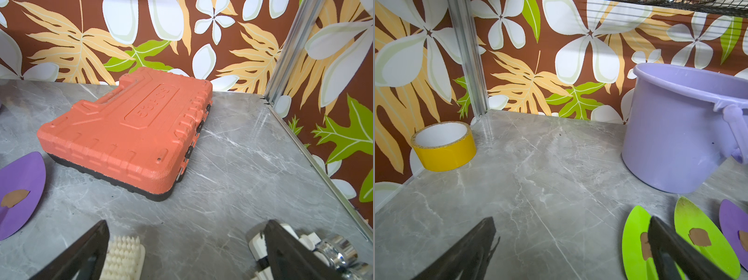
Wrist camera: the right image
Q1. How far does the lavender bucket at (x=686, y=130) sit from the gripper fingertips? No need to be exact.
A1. around 21 cm

